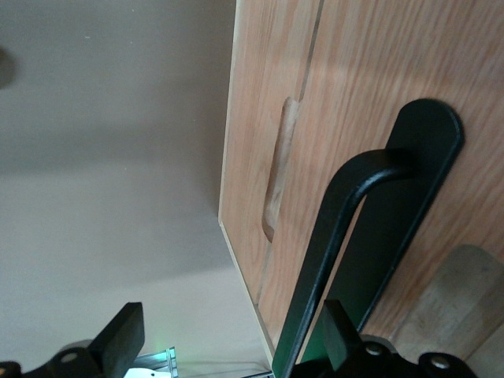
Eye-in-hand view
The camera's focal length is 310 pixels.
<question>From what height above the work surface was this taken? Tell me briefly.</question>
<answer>The lens's height over the work surface is 34.0 cm.</answer>
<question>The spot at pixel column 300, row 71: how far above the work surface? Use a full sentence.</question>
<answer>Relative to the work surface, the height of the spot at pixel column 300, row 71 is 15.4 cm.</answer>
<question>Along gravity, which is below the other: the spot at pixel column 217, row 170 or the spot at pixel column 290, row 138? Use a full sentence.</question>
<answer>The one that's lower is the spot at pixel column 217, row 170.</answer>
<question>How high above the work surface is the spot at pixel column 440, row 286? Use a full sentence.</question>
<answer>Measured up from the work surface, the spot at pixel column 440, row 286 is at 29.4 cm.</answer>
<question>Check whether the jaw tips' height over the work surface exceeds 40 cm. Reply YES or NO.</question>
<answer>NO</answer>
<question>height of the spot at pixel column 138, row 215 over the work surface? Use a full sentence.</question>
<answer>Measured up from the work surface, the spot at pixel column 138, row 215 is at 0.0 cm.</answer>
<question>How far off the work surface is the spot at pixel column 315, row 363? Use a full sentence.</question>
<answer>Relative to the work surface, the height of the spot at pixel column 315, row 363 is 26.4 cm.</answer>
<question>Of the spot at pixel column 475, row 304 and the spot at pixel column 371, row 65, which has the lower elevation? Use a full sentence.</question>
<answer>Of the spot at pixel column 475, row 304 and the spot at pixel column 371, row 65, the spot at pixel column 371, row 65 is lower.</answer>
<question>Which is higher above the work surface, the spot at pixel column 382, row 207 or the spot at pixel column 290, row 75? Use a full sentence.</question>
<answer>The one that's higher is the spot at pixel column 382, row 207.</answer>
